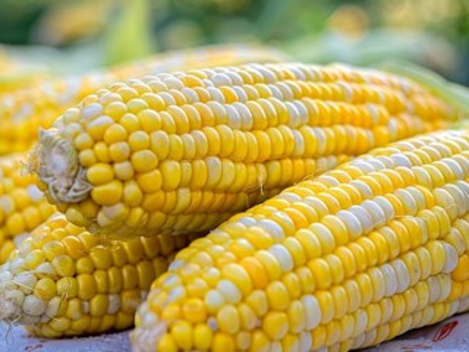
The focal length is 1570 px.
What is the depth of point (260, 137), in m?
0.56
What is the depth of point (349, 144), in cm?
60.4
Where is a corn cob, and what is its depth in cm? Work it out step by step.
Pixel: (219, 140)
Opposite edges: (40, 178), (447, 104)
Span in the image = sqrt((447 - 40)^2 + (178 - 104)^2) = 414 px
True span: about 14.5 cm
Distance from the camera = focal length * true span / span in the image = 1570 * 14.5 / 414 = 55.0 cm
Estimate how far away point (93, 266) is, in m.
0.56
